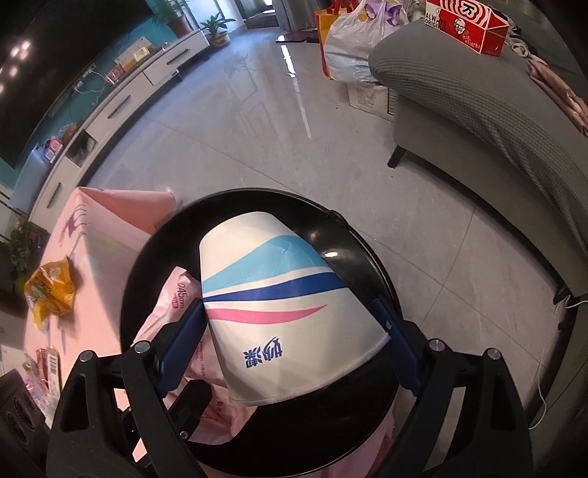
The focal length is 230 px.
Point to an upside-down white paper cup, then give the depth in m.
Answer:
(283,313), 0.088 m

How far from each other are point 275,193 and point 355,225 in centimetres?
46.6

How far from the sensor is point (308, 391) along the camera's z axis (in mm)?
74

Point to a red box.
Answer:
[467,22]

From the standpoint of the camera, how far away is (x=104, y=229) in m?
0.311

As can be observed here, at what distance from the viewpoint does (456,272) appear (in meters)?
0.472

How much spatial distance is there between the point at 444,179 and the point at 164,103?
1.754 metres

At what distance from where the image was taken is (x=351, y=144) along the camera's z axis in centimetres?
69.0

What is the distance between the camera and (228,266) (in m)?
0.102

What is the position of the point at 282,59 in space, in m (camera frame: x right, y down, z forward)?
(-0.059, -1.118, 1.083)

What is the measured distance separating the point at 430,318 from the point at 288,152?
26.27 inches

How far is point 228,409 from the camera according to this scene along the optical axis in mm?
120

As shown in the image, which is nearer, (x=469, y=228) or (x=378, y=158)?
(x=469, y=228)

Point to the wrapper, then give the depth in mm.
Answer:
[176,305], 135 mm

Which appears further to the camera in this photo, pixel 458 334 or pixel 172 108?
pixel 172 108

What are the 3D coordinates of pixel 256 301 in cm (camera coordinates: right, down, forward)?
(-1.5, 2.6, 9.2)

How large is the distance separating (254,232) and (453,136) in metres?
0.489

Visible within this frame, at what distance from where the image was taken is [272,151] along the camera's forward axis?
757mm

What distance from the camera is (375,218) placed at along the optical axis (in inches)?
22.83

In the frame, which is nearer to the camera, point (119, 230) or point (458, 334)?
point (119, 230)

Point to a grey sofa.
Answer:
(477,110)
